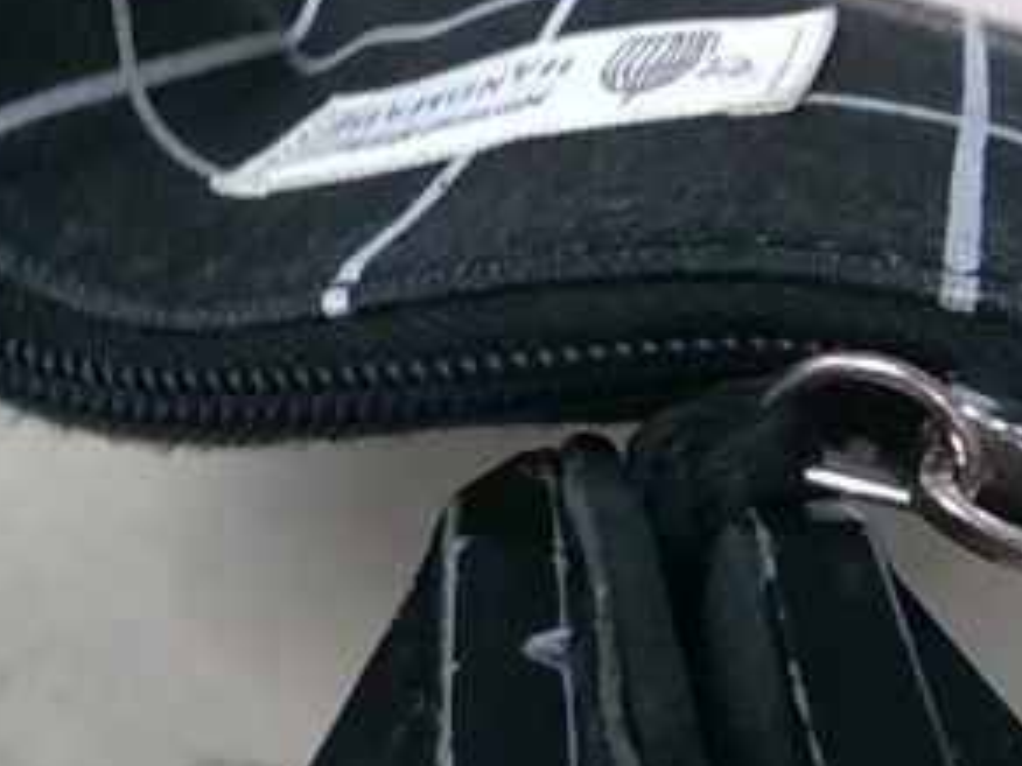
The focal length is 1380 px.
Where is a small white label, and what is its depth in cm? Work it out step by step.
Position in the image: (540, 89)
Opposite edges: (278, 137), (830, 47)
Apparent span = sqrt((830 - 278)^2 + (137 - 47)^2) = 559 px
Physical span: about 4.5 cm
Distance from the camera = focal length * physical span / apparent span = 1380 * 4.5 / 559 = 11.1 cm
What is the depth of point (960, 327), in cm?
8.1
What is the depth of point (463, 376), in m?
0.086
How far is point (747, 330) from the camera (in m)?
0.083
